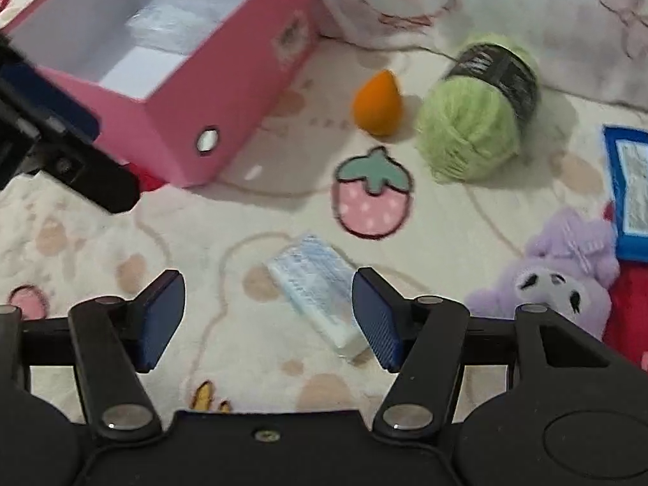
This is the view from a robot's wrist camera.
**Question:** If I want a cropped picture showing the printed label at pixel (x=640, y=219) without the green yarn ball at pixel (x=466, y=126), should I cut from the right or left side?
**Answer:** Left.

**Question:** If the plush toy at pixel (x=569, y=267) had been mistakenly moved to exactly where the orange egg-shaped sponge at pixel (x=377, y=106) is, which way would it need to go back in the image, left or right?
**Answer:** Right.

**Question:** Considering only the orange egg-shaped sponge at pixel (x=377, y=106) and the plush toy at pixel (x=569, y=267), is the plush toy at pixel (x=569, y=267) in the background or the foreground?
**Answer:** The foreground.

**Question:** If one sentence says the pink box at pixel (x=175, y=115) is not left of centre and another says the pink box at pixel (x=175, y=115) is not right of centre, which sentence is wrong, the second or the first?
**Answer:** The first.

**Question:** If the arm reached for the image centre instead of the green yarn ball at pixel (x=466, y=126), which way would it need to shift to reach the green yarn ball at pixel (x=466, y=126), right or left?
**Answer:** Right.

**Question:** Would a student be correct in claiming the camera is closer to the orange egg-shaped sponge at pixel (x=377, y=106) than to the plush toy at pixel (x=569, y=267)?
**Answer:** No.

